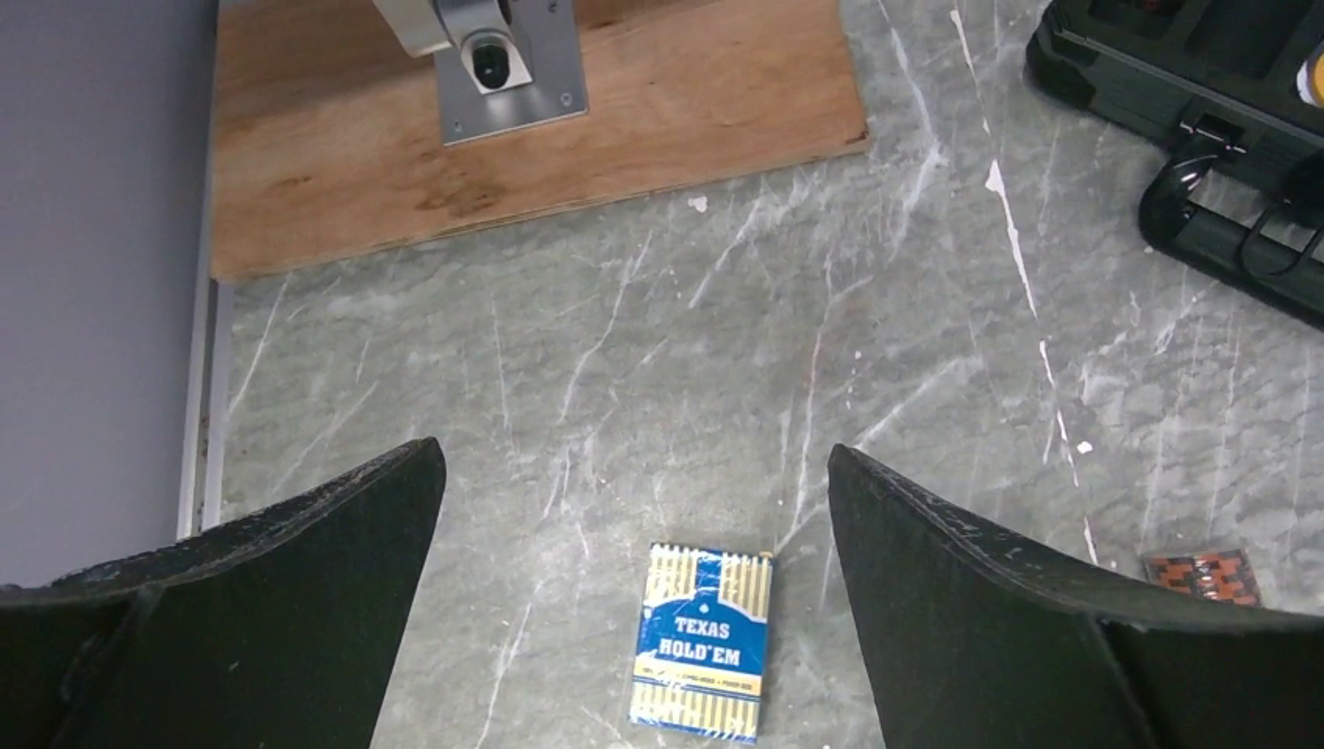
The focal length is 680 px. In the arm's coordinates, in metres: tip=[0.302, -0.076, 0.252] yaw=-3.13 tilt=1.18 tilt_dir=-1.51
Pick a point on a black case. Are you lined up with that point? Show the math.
Black case: pixel (1174, 66)
Where the gripper would land if it went straight down: (700, 531)
Offset right in the picture ≈ 0.252 m
Offset up in the picture ≈ 0.233 m
Picture right, in the arm's axes = (cos(yaw), sin(yaw)) = (cos(-3.13), sin(-3.13)) = (-1.000, -0.012)
Picture up, in the arm's axes = (-sin(yaw), cos(yaw)) = (0.012, -1.000)
Move = offset right × picture right + offset up × picture up = 0.252 × (-1.000, -0.012) + 0.233 × (0.012, -1.000) = (-0.249, -0.236) m
Target = tip + move = (0.302, -0.076) + (-0.249, -0.236) = (0.053, -0.312) m
Length of the move = √((-0.249)² + (-0.236)²) = 0.343 m
Lined up (within 0.02 m)? 0.343 ≥ 0.02, so no
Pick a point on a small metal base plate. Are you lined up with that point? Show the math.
Small metal base plate: pixel (480, 116)
Where the gripper would land if it went straight down: (700, 531)
Offset right in the picture ≈ -0.144 m
Offset up in the picture ≈ 0.266 m
Picture right, in the arm's axes = (cos(yaw), sin(yaw)) = (cos(-3.13), sin(-3.13)) = (-1.000, -0.012)
Picture up, in the arm's axes = (-sin(yaw), cos(yaw)) = (0.012, -1.000)
Move = offset right × picture right + offset up × picture up = -0.144 × (-1.000, -0.012) + 0.266 × (0.012, -1.000) = (0.147, -0.264) m
Target = tip + move = (0.302, -0.076) + (0.147, -0.264) = (0.449, -0.340) m
Length of the move = √(0.147² + (-0.264)²) = 0.302 m
Lined up (within 0.02 m)? 0.302 ≥ 0.02, so no
